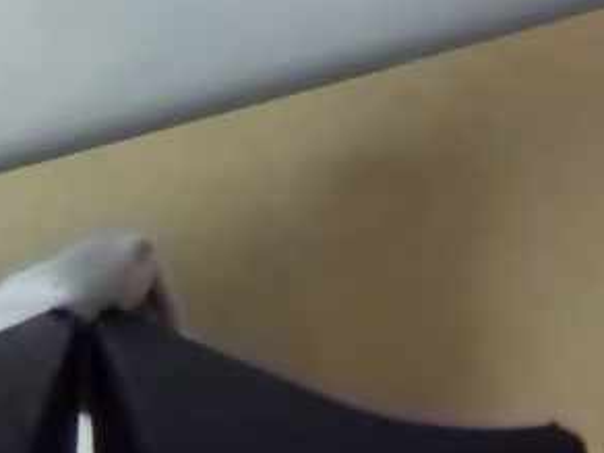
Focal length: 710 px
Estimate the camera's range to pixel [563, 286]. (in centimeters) Around 19.1 cm
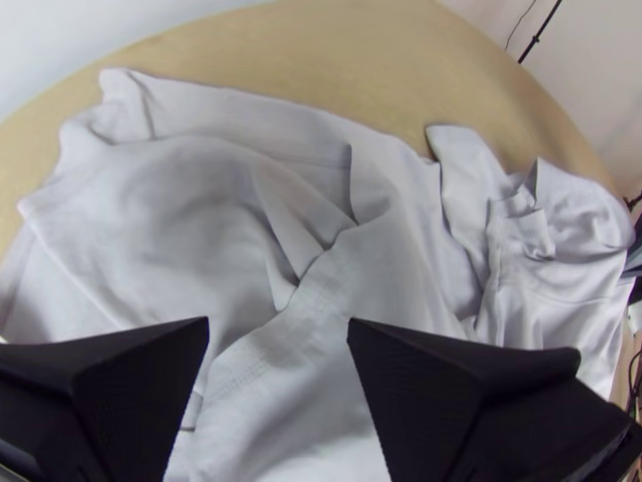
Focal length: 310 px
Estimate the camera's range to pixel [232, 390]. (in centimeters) Around 13.2 cm
